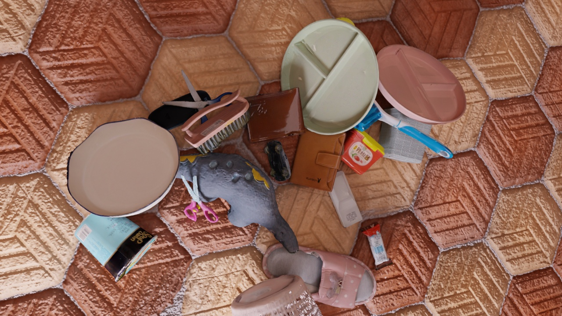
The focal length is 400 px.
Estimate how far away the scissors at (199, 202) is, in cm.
79.4
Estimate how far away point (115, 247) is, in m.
0.712
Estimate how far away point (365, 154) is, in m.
0.854
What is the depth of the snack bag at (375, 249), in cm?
93.0
